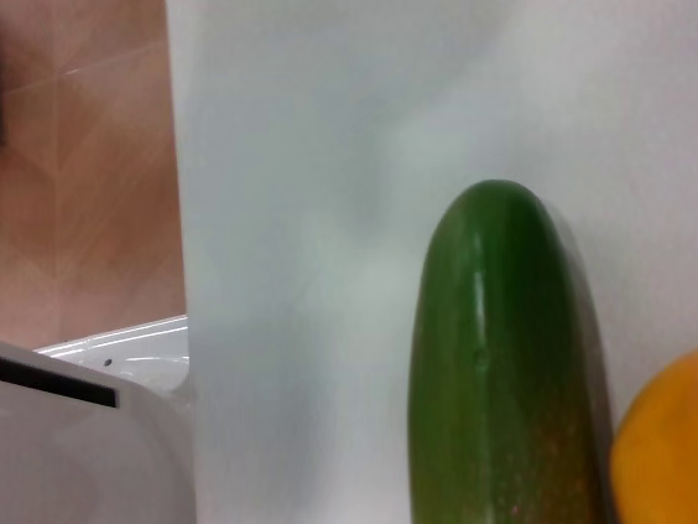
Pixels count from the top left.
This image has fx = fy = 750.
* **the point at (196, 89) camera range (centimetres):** 31.3
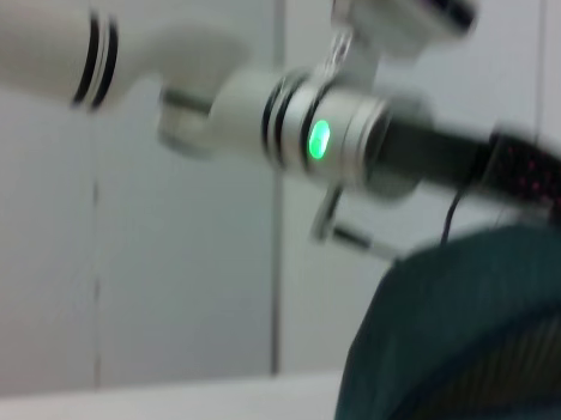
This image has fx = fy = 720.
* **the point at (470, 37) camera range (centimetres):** 80.6
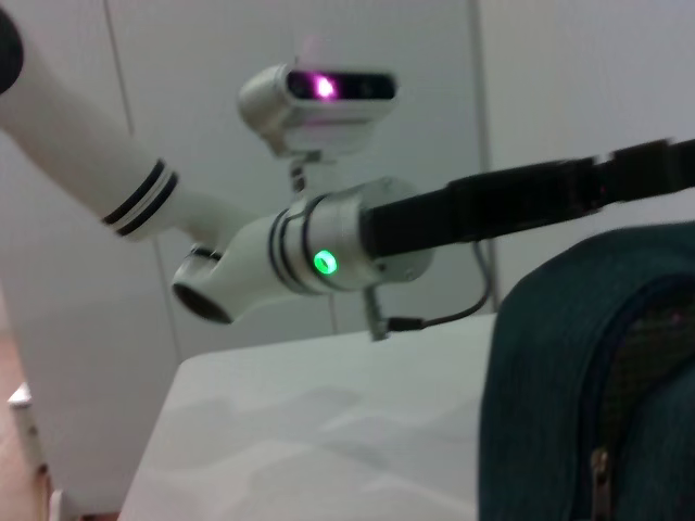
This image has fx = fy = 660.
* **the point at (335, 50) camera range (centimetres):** 125.9
